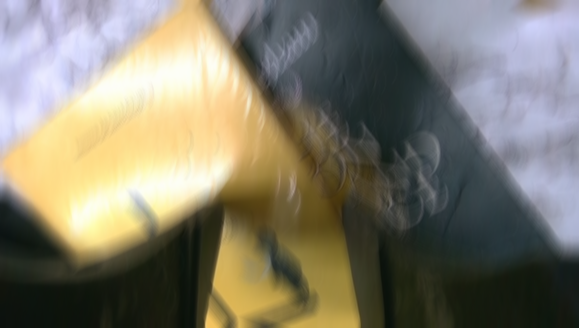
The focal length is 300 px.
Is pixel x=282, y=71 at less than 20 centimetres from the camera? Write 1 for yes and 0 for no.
1

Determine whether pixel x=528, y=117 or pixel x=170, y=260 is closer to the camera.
pixel x=170, y=260

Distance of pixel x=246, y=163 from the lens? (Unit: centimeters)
13.7

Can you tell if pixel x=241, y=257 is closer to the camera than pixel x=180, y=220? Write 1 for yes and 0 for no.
0

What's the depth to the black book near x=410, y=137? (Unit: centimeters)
13.2

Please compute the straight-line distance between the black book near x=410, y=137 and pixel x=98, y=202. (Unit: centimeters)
15.3

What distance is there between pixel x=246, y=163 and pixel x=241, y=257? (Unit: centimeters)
5.1

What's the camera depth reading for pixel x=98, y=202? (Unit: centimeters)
14.6

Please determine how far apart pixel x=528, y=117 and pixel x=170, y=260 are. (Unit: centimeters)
18.3

